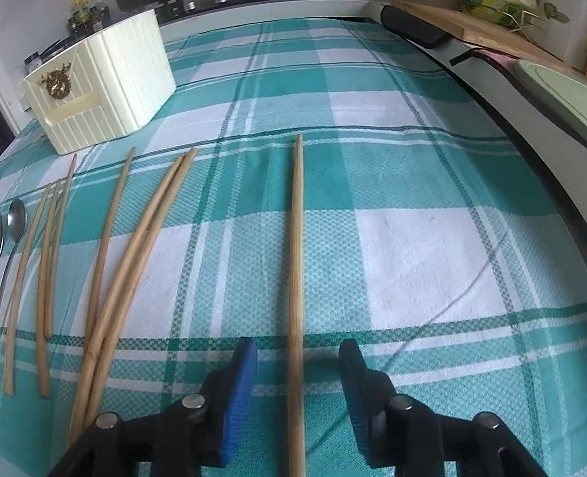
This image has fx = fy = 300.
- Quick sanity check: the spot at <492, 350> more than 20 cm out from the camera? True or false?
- False
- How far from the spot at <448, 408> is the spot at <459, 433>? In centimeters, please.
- 5.0 cm
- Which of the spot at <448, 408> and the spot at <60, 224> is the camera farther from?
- The spot at <60, 224>
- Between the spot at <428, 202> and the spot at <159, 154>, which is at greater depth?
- The spot at <159, 154>
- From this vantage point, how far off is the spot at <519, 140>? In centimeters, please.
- 22.1 cm
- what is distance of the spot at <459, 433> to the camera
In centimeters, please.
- 6.0 cm
